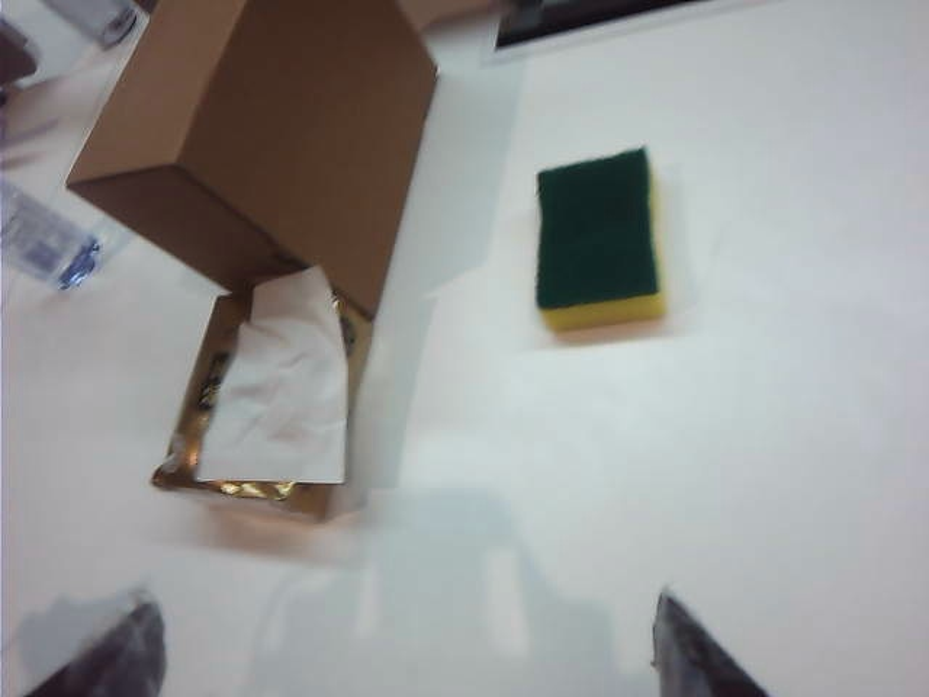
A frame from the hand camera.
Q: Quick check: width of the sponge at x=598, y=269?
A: about 6.5 centimeters
